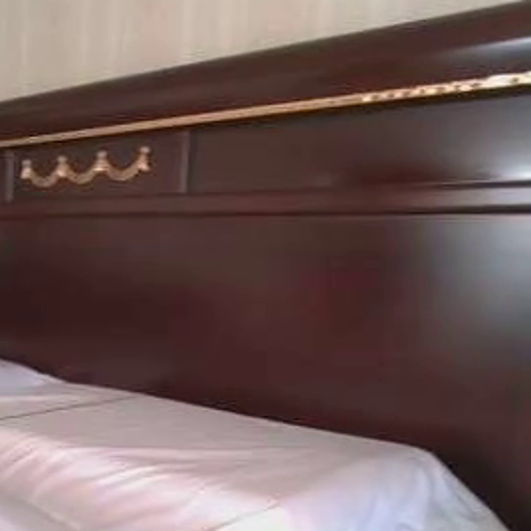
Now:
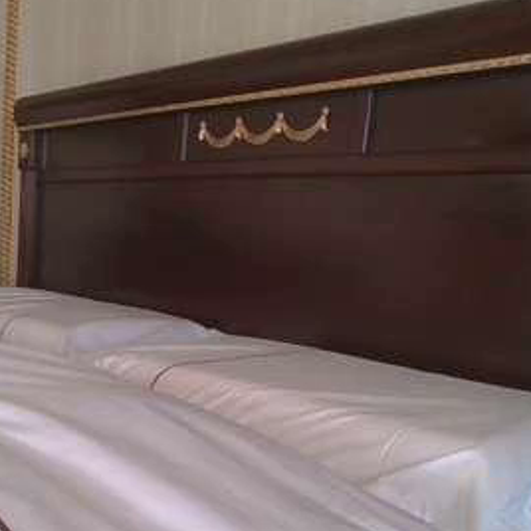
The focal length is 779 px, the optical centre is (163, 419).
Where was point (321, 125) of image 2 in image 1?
[142, 165]
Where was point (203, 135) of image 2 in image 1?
[27, 174]
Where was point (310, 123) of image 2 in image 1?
[131, 163]
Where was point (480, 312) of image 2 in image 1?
[302, 353]
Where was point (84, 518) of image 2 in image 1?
out of view
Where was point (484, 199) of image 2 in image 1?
[299, 240]
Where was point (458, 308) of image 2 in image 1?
[282, 349]
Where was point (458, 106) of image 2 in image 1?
[270, 147]
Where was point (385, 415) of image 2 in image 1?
[192, 472]
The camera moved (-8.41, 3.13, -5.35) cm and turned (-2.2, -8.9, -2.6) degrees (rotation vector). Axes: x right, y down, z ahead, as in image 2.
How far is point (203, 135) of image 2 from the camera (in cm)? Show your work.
Match in image 1: (27, 174)
Lens distortion: small
With the camera's turn undone = (27, 174) rotated by (2.2, 8.9, 2.6) degrees = (160, 141)
Shift in x = 160 − 203 = -43 px
Pixels from centre = 160 − 163 = -3 px
Depth = (focal length × move right − pixels from centre × move ahead) ÷ shift = (779 × (-8.41) − (-3) × (-5.35)) ÷ (-43) = (-6551.39 − 16.05) ÷ (-43) = -6567.44 ÷ (-43) = 152.7 cm
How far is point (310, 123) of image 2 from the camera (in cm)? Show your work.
Match in image 1: (131, 163)
Lens distortion: small
With the camera's turn undone = (131, 163) rotated by (2.2, 8.9, 2.6) degrees = (265, 129)
Shift in x = 265 − 310 = -45 px
Pixels from centre = 265 − 163 = 102 px
Depth = (focal length × move right − pixels from centre × move ahead) ÷ shift = (779 × (-8.41) − 102 × (-5.35)) ÷ (-45) = (-6551.39 − (-545.7)) ÷ (-45) = -6005.69 ÷ (-45) = 133.5 cm
